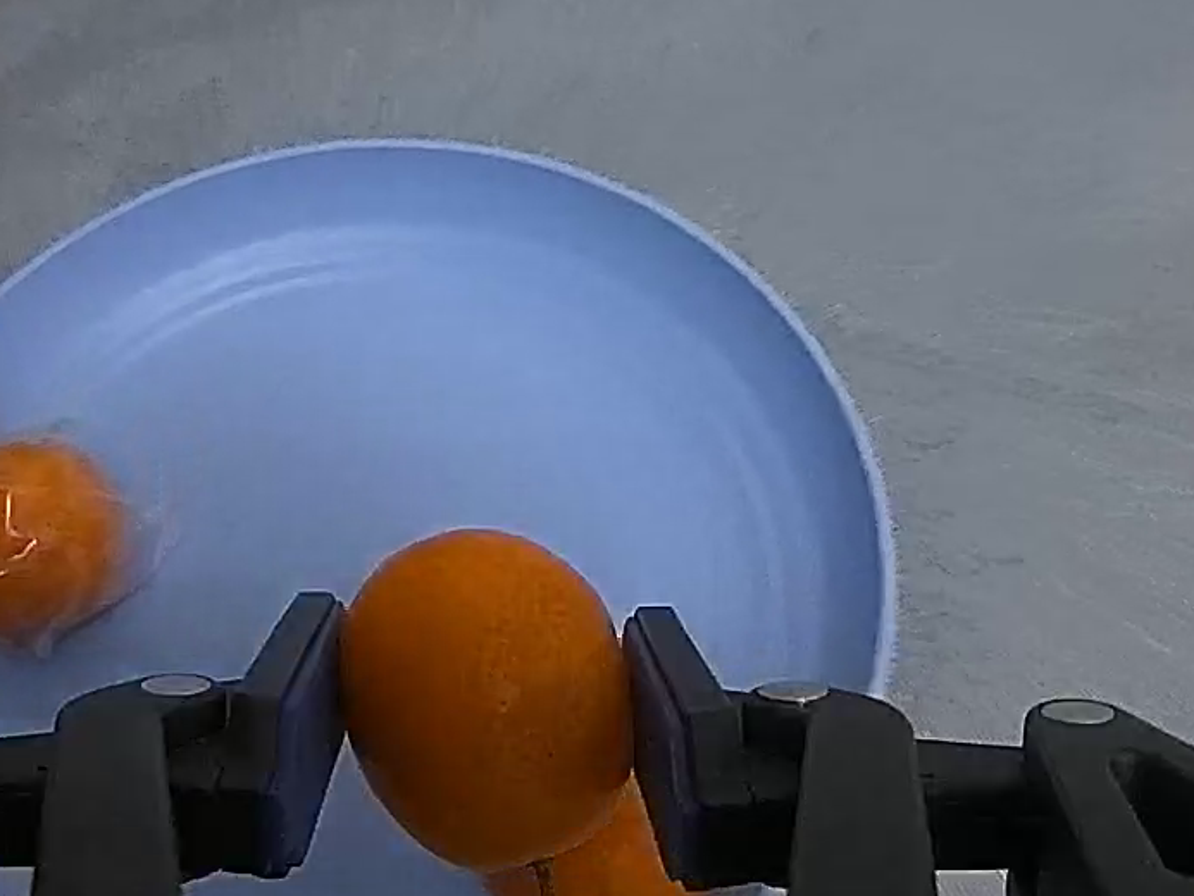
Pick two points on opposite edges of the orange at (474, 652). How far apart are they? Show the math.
Actual size ≈ 3.6 cm
Edges: (445, 535), (526, 861)
Apparent size = √((526 - 445)² + (861 - 535)²) = 336 px
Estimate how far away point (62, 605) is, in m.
0.226
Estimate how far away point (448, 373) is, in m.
0.270
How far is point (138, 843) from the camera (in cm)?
7.3
